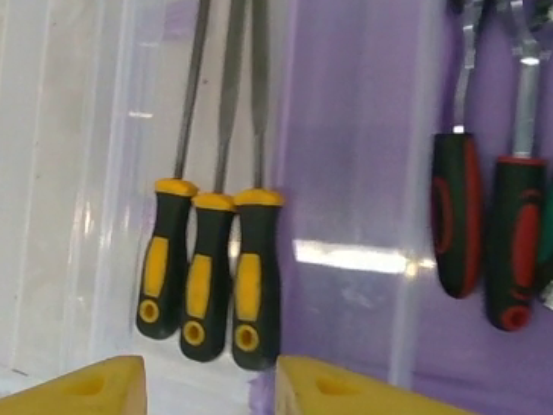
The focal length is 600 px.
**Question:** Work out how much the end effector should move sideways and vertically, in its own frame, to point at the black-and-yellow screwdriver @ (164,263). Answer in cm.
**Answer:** 1.6cm left; 5.9cm down

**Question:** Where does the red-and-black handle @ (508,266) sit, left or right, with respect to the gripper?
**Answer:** Right

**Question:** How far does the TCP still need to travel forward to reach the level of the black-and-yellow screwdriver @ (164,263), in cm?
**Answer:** Roughly 11.5cm

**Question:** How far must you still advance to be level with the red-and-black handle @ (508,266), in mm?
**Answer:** Roughly 116mm

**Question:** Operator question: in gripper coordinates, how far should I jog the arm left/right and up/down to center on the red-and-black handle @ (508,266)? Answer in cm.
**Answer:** 11.4cm right; 6.2cm down

